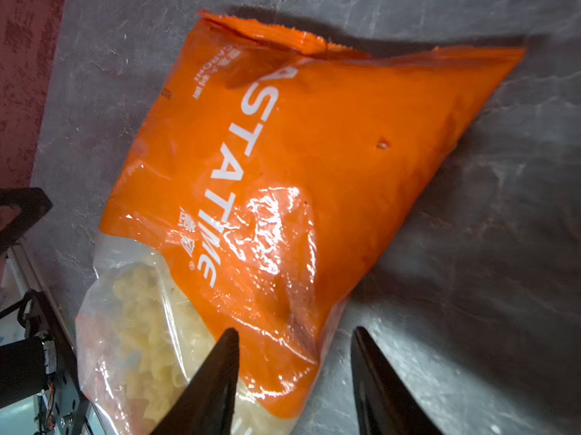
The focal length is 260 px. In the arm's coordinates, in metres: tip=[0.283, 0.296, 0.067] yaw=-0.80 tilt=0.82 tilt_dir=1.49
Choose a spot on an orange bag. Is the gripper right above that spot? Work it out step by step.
Orange bag: at (296, 138)
Going straight down, the gripper lands at: (302, 336)
Error right in the image ≈ 0.005 m (measured in the arm's xy plane; from this camera angle, the point appears left of the landing spot)
Error up in the image ≈ 0.071 m
Image right, in the arm's axes = (cos(yaw), sin(yaw)) = (cos(-0.80), sin(-0.80)) = (0.697, -0.717)
Image up, in the arm's axes = (-sin(yaw), cos(yaw)) = (0.717, 0.697)
Move = error right × image right + error up × image up = 0.005 × (0.697, -0.717) + 0.071 × (0.717, 0.697) = (0.054, 0.046) m
Goal = tip + move = (0.283, 0.296) + (0.054, 0.046) = (0.337, 0.342) m
Distance to move = √(0.054² + 0.046²) = 0.071 m
Lined up (within 0.02 m)? 0.071 ≥ 0.02, so no
